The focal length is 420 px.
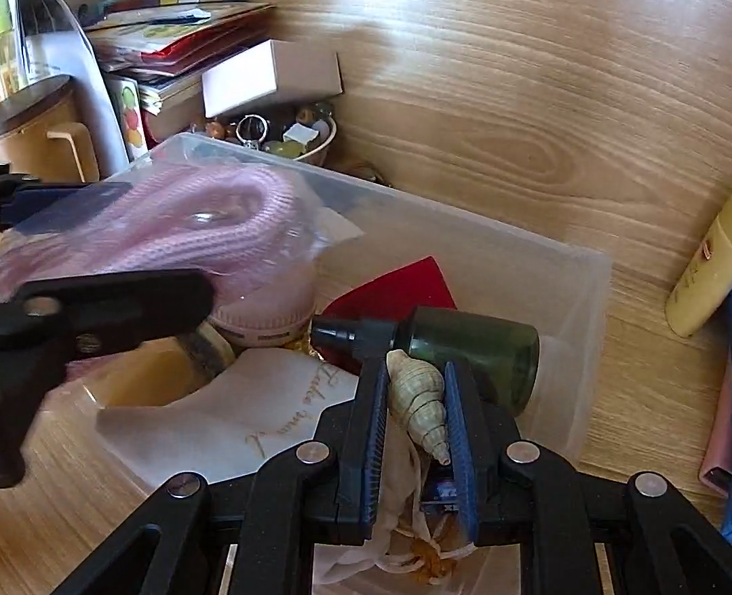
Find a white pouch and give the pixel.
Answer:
[256,416]

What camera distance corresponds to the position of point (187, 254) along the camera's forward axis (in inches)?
4.12

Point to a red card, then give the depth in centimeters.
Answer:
[397, 286], 19.2 centimeters

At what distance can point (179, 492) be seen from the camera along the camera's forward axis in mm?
68

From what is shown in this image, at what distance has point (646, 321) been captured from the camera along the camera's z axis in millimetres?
228

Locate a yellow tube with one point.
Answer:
(717, 260)

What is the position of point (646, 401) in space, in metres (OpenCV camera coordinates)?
(0.153, 0.061, 0.189)

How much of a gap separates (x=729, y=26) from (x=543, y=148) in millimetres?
149

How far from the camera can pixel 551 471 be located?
7.0 cm

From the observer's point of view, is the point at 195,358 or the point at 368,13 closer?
the point at 195,358

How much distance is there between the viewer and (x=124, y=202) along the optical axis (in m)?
0.115

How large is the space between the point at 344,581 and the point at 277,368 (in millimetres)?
92

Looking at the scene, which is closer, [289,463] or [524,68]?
[289,463]

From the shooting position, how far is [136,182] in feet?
0.396

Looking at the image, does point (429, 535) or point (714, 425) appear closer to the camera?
point (429, 535)

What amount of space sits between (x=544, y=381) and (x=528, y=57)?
18.5 cm

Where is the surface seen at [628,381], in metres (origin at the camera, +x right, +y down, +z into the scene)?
(0.146, 0.050, 0.200)

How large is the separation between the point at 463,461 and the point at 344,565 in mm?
53

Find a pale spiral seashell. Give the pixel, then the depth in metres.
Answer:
(418, 401), 0.112 metres

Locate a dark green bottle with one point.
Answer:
(473,354)

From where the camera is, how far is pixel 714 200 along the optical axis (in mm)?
193

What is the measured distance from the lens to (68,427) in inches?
6.95
